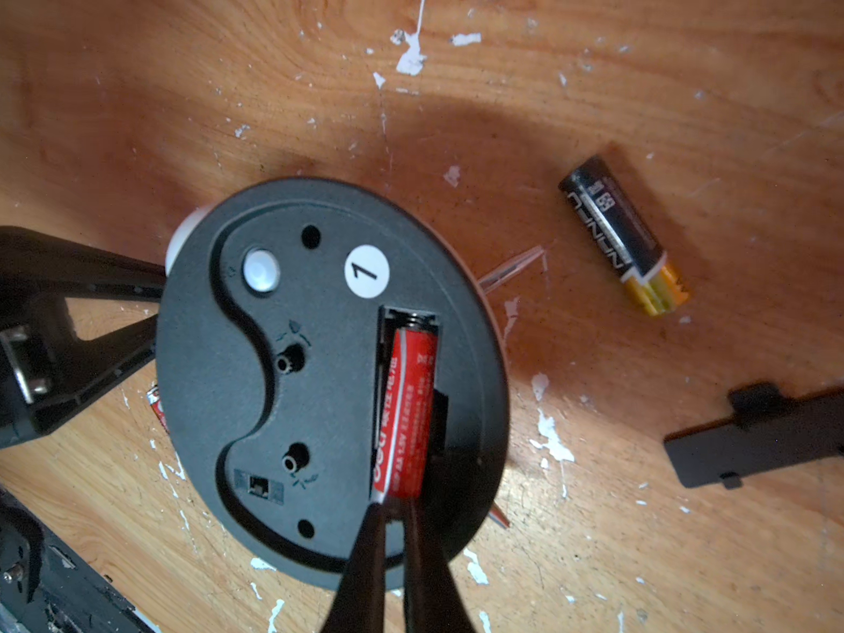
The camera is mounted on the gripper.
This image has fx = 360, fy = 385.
How do I get my jaws over to the black compartment cover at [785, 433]? Need all three directions. Give it in millimeters. Leave out the unit. Count left and up and forward as positive.

[-117, +9, +21]

gripper to the red battery move?? left right up down fwd back
Give it in millimeters. Leave out the unit. Count left and up and forward as positive.

[-2, +27, +10]

